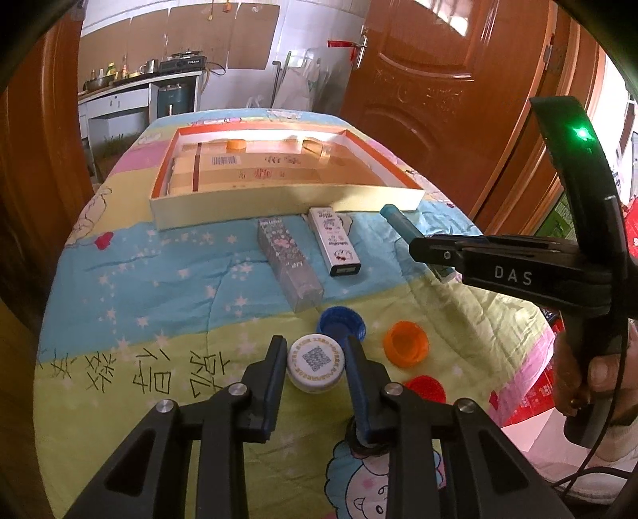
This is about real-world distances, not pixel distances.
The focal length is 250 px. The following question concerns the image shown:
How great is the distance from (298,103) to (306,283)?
4.959 ft

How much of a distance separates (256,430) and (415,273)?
0.620ft

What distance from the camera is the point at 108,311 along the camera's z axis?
0.400ft

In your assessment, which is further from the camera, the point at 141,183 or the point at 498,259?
the point at 141,183

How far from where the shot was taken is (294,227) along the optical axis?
0.715 ft

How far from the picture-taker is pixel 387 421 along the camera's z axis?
66 millimetres

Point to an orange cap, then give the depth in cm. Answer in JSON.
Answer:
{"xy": [405, 343], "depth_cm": 15.5}

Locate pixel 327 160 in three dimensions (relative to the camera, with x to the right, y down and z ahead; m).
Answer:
(0.015, -0.171, 0.324)

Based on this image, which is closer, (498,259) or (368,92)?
(498,259)

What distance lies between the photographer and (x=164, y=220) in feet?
0.580

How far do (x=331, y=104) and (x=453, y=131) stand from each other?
1170 millimetres

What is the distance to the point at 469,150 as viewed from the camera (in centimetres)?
50.8

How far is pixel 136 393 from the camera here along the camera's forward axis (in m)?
0.098

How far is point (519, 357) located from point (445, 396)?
12.8 cm

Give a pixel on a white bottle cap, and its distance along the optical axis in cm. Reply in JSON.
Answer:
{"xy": [315, 362], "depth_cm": 11.5}

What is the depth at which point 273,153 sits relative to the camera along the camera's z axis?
30.2cm

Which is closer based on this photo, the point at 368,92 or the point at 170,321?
the point at 170,321

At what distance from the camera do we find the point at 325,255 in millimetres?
196

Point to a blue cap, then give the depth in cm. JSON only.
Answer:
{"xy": [341, 323], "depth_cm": 15.7}

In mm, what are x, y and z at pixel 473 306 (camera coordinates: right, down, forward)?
(151, 26, 200)
